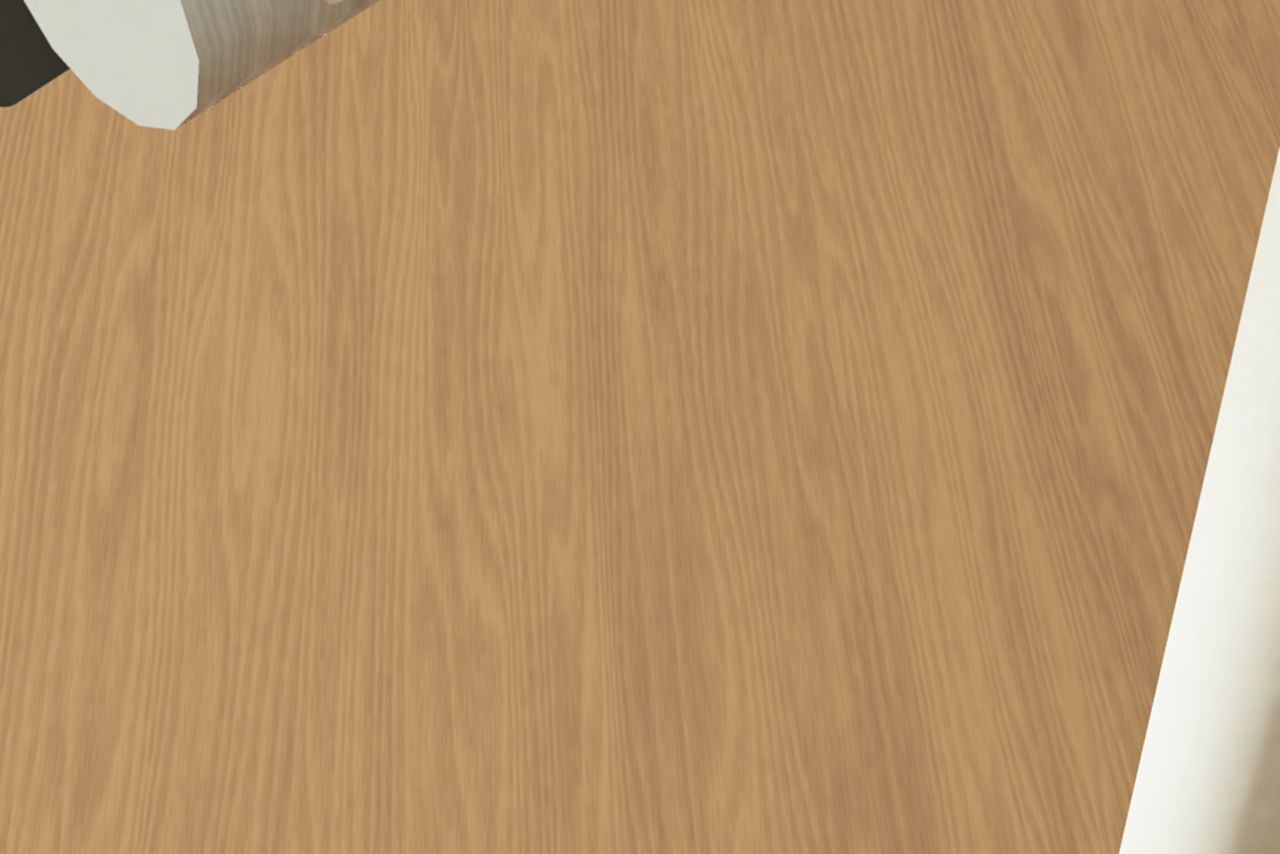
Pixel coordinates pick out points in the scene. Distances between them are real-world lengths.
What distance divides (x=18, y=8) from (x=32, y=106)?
535 mm

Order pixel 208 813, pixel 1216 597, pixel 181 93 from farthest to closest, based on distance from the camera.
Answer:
pixel 208 813 → pixel 1216 597 → pixel 181 93

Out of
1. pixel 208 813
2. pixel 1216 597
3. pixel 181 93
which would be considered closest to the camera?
pixel 181 93

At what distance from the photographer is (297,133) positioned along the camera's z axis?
1.039m

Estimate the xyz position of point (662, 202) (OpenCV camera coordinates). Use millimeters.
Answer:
(10, -100, 1012)

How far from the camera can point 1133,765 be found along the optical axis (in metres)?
0.814

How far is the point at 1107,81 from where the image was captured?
1.076 m

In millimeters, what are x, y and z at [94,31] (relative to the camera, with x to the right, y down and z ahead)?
(-97, -71, 405)

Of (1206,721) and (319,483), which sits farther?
(319,483)

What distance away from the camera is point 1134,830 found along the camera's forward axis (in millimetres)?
570

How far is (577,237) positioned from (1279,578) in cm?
55.6

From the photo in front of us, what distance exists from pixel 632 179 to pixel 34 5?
24.31 inches

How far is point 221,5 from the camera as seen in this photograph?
38.5cm

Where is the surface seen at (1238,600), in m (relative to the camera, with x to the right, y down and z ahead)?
(0.129, 0.037, 0.487)

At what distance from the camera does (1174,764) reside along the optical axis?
53.6cm

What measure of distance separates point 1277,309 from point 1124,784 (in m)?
0.406

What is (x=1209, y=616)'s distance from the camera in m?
0.497

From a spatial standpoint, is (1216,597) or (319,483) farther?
(319,483)

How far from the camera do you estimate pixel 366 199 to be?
1.010m

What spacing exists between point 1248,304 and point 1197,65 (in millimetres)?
668

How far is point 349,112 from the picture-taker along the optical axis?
1050 millimetres

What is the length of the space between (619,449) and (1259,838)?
0.412 metres

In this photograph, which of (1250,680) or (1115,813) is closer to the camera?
(1250,680)
